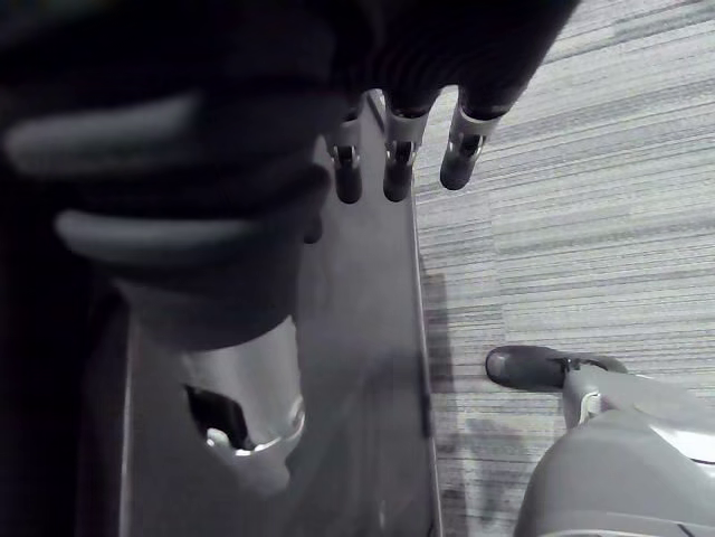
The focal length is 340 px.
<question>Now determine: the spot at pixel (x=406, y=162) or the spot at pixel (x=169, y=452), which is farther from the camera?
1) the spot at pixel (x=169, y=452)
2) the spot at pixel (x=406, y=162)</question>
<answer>2)</answer>
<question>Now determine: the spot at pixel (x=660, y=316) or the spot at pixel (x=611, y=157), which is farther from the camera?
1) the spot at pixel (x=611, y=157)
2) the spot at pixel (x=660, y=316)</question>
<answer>1)</answer>
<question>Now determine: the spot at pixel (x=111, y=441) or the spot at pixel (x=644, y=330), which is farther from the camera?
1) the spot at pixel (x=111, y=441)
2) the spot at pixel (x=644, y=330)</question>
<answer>2)</answer>
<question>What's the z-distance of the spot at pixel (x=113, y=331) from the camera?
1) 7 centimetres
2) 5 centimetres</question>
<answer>1)</answer>
